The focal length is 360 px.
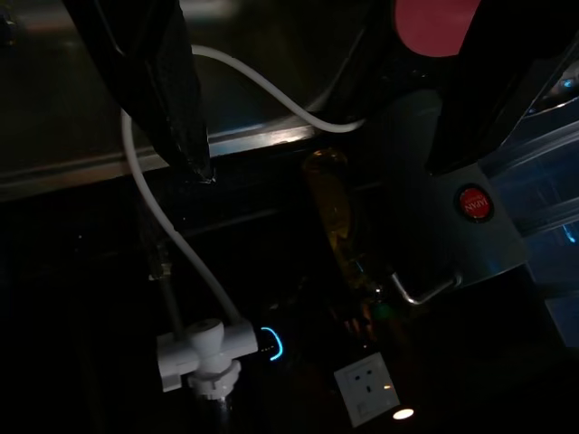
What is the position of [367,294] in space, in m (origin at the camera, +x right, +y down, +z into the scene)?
(0.116, 0.101, 0.517)

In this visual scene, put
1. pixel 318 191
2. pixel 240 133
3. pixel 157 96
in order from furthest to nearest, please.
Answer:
pixel 318 191 → pixel 240 133 → pixel 157 96

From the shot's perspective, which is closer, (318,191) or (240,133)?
(240,133)

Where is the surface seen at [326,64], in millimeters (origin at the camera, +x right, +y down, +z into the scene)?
(47, -191, 427)

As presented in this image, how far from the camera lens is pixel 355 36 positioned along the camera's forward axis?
37.0 cm

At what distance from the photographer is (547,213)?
51.3 cm

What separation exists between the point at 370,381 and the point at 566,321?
0.988 feet

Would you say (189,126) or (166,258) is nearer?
(189,126)

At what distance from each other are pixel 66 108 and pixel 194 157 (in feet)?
1.427

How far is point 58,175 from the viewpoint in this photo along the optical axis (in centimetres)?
42.0

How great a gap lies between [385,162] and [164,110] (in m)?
0.420

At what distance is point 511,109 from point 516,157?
0.554 m

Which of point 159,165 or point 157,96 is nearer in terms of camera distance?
point 157,96

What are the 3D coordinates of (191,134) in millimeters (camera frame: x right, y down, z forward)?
(-23, -22, 88)

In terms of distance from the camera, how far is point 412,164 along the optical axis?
1.430 feet

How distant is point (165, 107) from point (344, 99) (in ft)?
1.331

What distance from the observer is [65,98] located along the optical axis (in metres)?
0.432

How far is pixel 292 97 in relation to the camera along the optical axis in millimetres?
468

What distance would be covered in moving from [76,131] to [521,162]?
2.007ft

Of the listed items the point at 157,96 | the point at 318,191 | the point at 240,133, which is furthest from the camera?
the point at 318,191

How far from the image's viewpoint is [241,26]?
0.484 metres

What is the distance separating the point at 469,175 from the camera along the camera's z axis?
42.4cm

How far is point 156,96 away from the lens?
0.233ft
